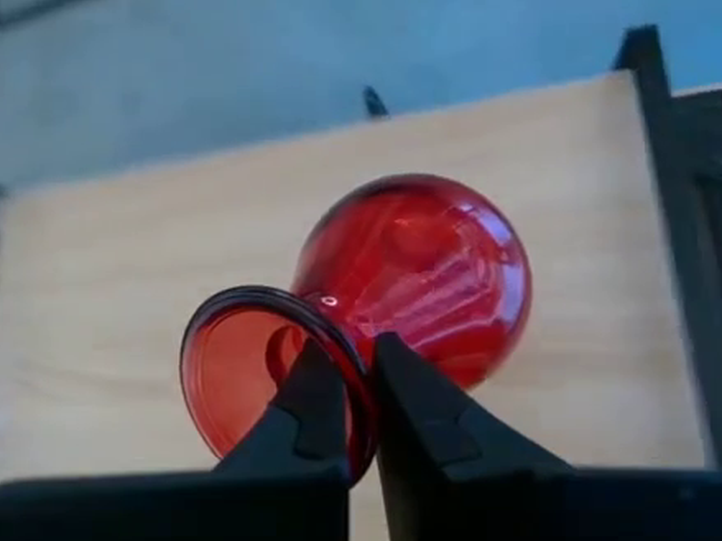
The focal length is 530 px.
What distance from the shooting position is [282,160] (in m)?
0.309

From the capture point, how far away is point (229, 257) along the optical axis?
0.992 feet

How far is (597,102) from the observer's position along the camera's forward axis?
27.5 cm

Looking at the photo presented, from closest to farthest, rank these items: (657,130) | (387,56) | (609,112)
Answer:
1. (657,130)
2. (609,112)
3. (387,56)

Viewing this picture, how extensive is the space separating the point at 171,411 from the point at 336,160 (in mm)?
168

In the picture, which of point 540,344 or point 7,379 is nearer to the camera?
point 540,344

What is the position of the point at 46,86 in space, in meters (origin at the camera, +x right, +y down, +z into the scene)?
(-1.073, -0.632, 1.714)

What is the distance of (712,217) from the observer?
0.374 m

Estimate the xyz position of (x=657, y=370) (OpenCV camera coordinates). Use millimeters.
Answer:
(126, 43, 242)

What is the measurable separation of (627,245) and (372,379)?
0.676 feet

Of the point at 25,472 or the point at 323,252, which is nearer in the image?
the point at 323,252

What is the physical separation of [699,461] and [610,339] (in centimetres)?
5.7

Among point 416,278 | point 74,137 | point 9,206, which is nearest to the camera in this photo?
point 416,278

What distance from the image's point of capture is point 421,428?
0.228 ft

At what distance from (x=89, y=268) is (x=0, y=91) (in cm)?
193.2

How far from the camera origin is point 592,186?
0.266 meters

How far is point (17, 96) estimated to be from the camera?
1740 millimetres

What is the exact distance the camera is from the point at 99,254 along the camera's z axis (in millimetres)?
325

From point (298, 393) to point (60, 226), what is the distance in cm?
32.6

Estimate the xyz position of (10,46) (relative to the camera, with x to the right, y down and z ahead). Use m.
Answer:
(-1.273, -0.817, 1.807)

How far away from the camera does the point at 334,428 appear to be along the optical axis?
69 millimetres

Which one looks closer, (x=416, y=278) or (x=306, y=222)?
(x=416, y=278)

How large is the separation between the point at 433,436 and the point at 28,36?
7.467 feet
